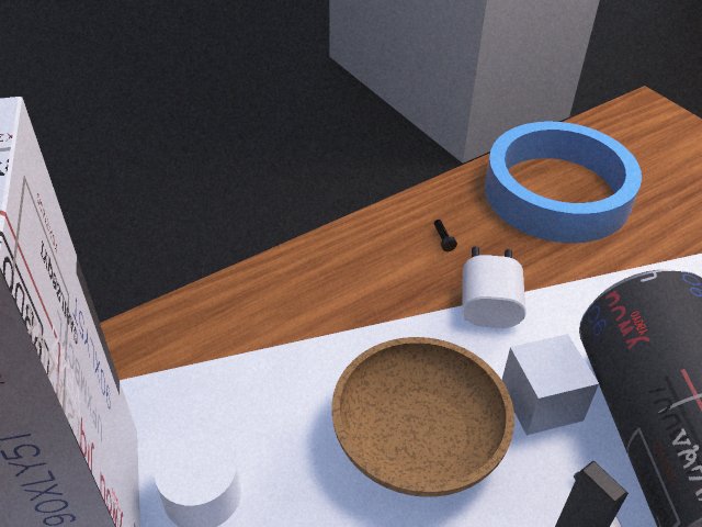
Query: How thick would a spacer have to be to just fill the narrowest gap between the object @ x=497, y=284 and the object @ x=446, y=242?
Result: ~15mm
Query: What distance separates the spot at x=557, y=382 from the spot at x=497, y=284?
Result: ~71mm
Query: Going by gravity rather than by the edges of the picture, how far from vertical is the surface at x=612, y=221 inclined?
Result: ~0°
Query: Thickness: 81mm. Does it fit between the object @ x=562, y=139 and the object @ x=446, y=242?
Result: No
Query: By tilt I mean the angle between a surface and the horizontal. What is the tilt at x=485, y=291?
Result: ~8°
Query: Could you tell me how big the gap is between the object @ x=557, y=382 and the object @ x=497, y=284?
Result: ~30mm
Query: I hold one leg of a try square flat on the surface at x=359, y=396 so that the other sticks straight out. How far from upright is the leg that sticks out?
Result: ~43°
